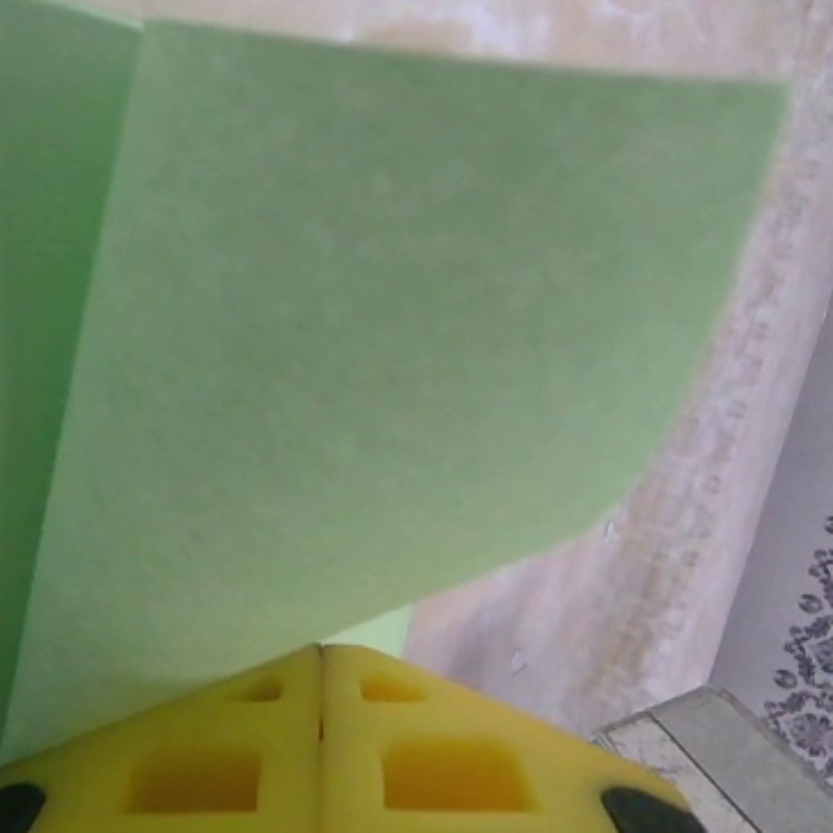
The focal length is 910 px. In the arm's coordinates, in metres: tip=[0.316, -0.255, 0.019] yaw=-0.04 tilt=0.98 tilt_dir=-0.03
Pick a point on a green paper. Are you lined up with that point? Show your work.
Green paper: pixel (407, 297)
Going straight down, the gripper lands at: (273, 666)
Offset right in the image ≈ -0.003 m
Offset up in the image ≈ 0.047 m
Image right, in the arm's axes = (cos(yaw), sin(yaw)) = (cos(-0.04), sin(-0.04)) = (0.999, -0.040)
Image up, in the arm's axes = (-sin(yaw), cos(yaw)) = (0.040, 0.999)
Move = offset right * image right + offset up * image up = -0.003 * (0.999, -0.040) + 0.047 * (0.040, 0.999) = (-0.001, 0.047) m
Target = tip + move = (0.316, -0.255) + (-0.001, 0.047) = (0.315, -0.208) m
Length of the move = sqrt((-0.001)^2 + 0.047^2) = 0.047 m
Lined up (within 0.02 m)? 0.047 >= 0.02, so no
